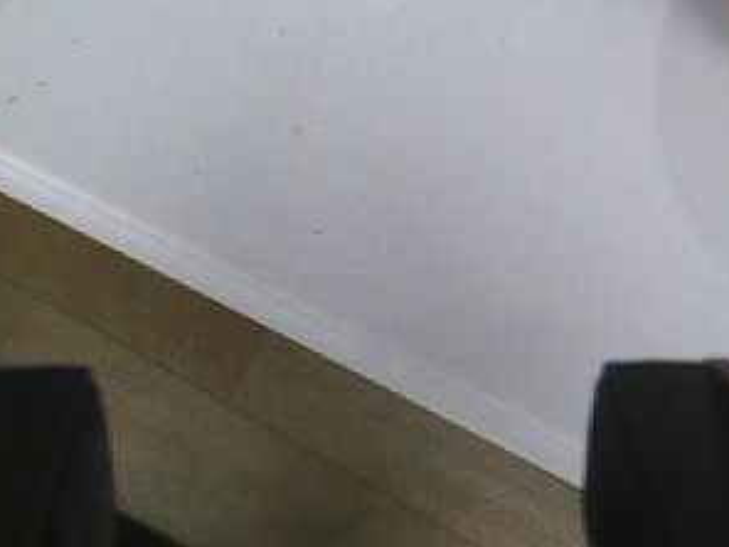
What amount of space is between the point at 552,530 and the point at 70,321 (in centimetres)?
46.9

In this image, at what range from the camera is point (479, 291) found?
32.0 cm

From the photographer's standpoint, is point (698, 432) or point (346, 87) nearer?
point (698, 432)

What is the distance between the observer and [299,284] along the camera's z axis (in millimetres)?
322

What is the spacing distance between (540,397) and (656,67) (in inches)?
3.80

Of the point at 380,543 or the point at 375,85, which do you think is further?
the point at 380,543

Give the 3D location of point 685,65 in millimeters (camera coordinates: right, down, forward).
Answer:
(88, -57, 333)

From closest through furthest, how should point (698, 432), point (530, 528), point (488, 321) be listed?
point (698, 432) < point (488, 321) < point (530, 528)

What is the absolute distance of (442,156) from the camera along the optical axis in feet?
1.078

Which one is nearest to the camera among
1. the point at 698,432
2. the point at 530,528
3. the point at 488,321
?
the point at 698,432

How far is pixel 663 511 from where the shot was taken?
0.095 m

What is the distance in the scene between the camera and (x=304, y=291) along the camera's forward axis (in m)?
0.321

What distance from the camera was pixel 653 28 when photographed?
0.335 m

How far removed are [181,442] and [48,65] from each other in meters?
0.798

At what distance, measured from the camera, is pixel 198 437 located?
1102mm

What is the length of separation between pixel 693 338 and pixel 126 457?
33.57 inches

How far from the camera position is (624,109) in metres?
0.331

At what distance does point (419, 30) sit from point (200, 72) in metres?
0.063

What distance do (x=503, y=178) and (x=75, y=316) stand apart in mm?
866

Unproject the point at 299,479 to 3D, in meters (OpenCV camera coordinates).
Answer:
(-0.057, 0.177, 1.087)

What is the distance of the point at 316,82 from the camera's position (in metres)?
0.334

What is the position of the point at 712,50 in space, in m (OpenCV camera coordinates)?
(0.096, -0.061, 0.334)

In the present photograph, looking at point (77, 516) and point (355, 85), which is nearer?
point (77, 516)
